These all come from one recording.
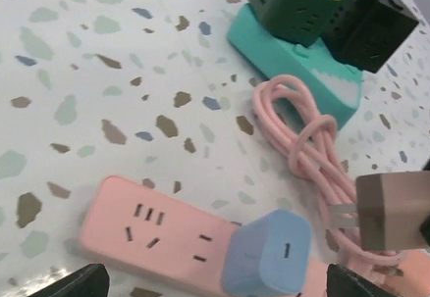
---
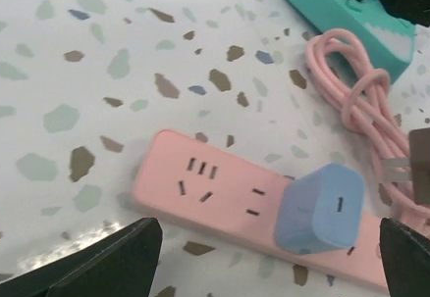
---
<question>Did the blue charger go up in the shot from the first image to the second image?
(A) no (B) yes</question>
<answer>(B)</answer>
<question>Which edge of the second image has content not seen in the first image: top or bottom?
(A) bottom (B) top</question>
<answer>(A)</answer>
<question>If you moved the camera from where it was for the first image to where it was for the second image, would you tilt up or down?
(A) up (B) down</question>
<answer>(B)</answer>
